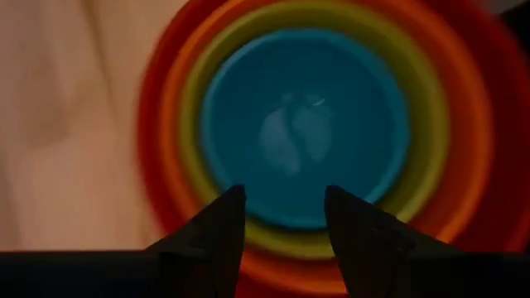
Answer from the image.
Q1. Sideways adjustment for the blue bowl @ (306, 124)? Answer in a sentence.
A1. The lateral offset of the blue bowl @ (306, 124) from the gripper fingertips is 0.8 in to the right.

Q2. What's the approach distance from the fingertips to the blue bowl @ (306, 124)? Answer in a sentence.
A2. To be level with the blue bowl @ (306, 124), the gripper must still advance 4.1 in.

